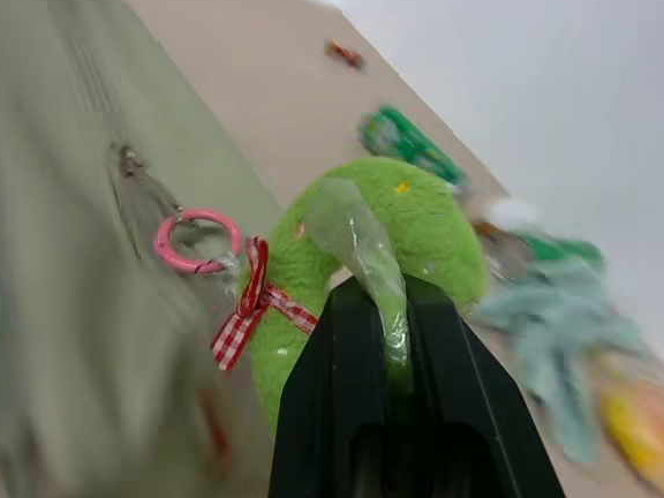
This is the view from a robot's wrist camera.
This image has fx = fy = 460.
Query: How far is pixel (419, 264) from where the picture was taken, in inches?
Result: 4.0 inches
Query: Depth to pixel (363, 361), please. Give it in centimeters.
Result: 6.5 centimeters
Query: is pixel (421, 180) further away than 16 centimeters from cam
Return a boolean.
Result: False
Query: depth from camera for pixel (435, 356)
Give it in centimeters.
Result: 6.7 centimeters
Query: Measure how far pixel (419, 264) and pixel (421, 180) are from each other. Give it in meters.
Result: 0.022 meters
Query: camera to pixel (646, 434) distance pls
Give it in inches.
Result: 14.5 inches
